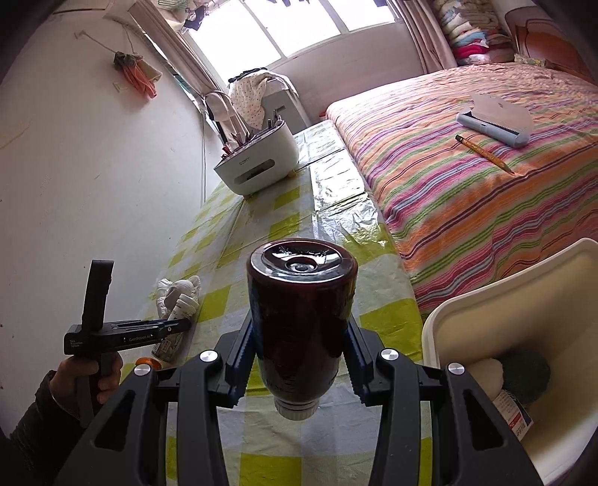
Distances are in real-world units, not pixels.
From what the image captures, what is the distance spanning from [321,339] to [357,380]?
0.021 m

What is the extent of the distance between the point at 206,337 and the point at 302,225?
0.209 m

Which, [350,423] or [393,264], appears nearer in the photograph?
[350,423]

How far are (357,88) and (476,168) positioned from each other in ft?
8.272

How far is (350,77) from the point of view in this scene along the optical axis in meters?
1.927

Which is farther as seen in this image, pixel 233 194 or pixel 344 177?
pixel 233 194

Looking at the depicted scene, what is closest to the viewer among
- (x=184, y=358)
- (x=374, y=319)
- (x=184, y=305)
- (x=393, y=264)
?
(x=374, y=319)

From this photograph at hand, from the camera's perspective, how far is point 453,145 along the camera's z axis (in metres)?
0.280

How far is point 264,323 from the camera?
83 mm

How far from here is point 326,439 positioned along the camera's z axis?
0.399 feet

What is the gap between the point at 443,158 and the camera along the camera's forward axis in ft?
0.891

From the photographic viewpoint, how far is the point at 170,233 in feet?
2.903

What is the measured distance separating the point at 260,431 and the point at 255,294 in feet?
0.477

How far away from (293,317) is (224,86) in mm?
2688

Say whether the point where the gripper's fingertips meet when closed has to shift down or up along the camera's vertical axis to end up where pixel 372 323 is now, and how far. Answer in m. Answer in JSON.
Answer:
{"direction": "down", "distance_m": 0.020}

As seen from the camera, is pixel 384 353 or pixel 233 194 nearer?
pixel 384 353

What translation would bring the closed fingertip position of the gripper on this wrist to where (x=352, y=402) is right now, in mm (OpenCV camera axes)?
(37, 68, 6)

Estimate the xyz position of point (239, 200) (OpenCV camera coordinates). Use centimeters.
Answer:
(-16.5, -14.8, 60.8)

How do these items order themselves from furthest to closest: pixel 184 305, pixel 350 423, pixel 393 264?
pixel 184 305 > pixel 393 264 > pixel 350 423

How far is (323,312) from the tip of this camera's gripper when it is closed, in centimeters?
5.5

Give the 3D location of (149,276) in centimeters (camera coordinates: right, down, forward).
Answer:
(-55.9, 8.4, 72.7)

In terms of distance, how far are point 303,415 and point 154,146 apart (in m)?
1.247

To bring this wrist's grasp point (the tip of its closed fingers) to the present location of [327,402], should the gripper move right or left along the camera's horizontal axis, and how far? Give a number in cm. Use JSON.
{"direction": "right", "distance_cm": 2.0}

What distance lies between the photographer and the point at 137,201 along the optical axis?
75.6 centimetres

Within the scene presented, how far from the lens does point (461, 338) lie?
5.49 inches

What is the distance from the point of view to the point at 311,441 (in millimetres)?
124

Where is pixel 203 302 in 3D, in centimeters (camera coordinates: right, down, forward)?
(-14.9, 7.4, 33.1)
